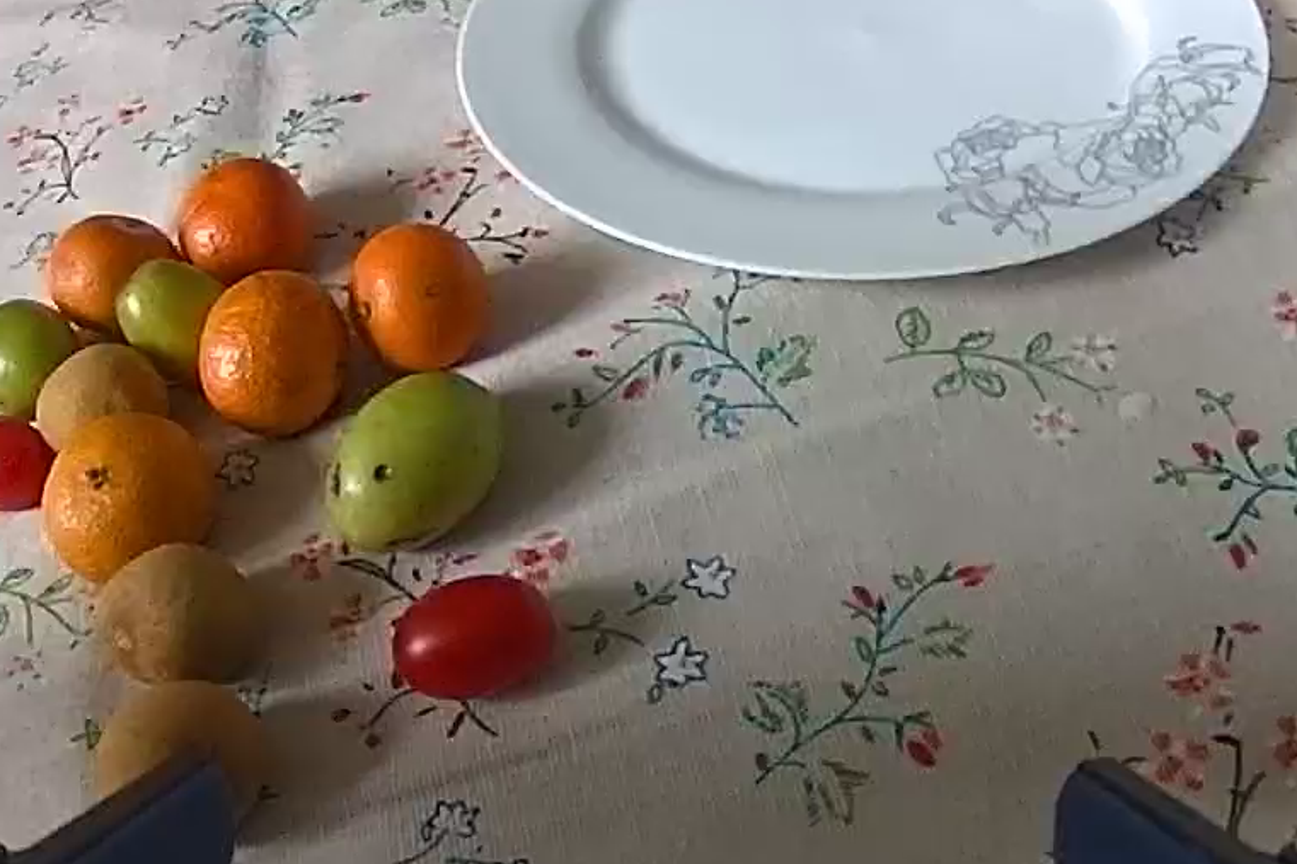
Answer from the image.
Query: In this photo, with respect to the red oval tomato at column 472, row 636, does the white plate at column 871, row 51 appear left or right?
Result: right
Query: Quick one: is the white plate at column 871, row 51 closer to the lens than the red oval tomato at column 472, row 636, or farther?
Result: farther
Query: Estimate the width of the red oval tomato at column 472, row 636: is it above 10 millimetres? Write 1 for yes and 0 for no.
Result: 1
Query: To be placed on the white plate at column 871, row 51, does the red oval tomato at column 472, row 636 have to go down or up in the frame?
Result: up
